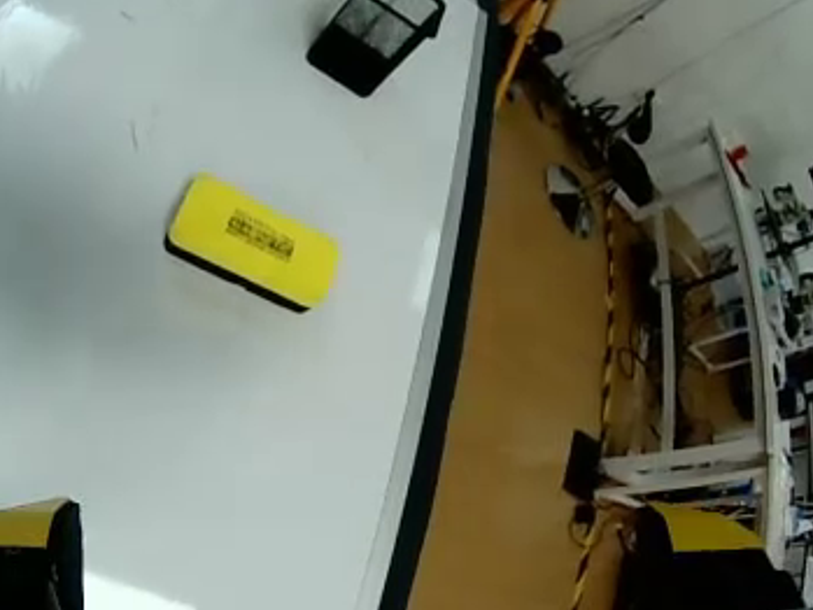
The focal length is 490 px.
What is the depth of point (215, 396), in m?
0.284
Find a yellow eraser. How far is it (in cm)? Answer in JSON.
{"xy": [224, 231], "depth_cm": 29.3}
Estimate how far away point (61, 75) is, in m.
0.283
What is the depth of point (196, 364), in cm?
28.4
